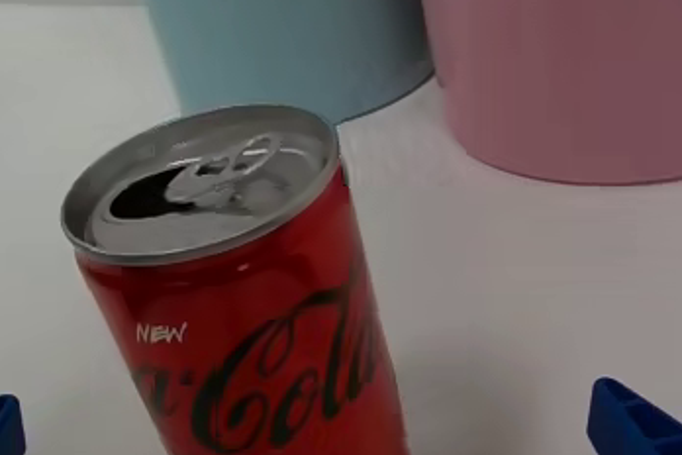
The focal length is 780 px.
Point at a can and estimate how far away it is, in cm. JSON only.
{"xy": [247, 350], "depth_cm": 13.0}
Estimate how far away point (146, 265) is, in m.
0.122
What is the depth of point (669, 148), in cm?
27.3
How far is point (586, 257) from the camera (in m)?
0.255
